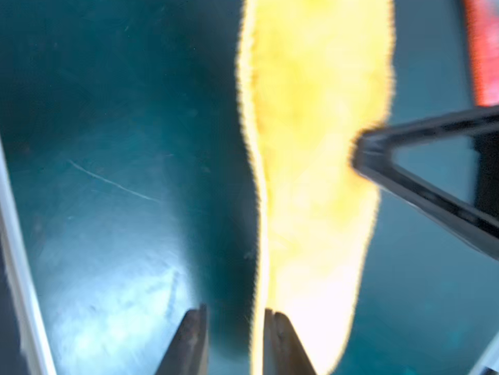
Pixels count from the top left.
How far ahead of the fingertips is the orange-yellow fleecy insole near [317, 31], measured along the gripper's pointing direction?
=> 8.8 cm.
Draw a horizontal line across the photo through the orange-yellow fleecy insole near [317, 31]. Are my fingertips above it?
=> No.
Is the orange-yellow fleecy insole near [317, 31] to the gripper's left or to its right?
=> Right.
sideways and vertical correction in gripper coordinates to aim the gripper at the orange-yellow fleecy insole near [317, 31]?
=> Right: 3.3 cm; up: 6.0 cm.
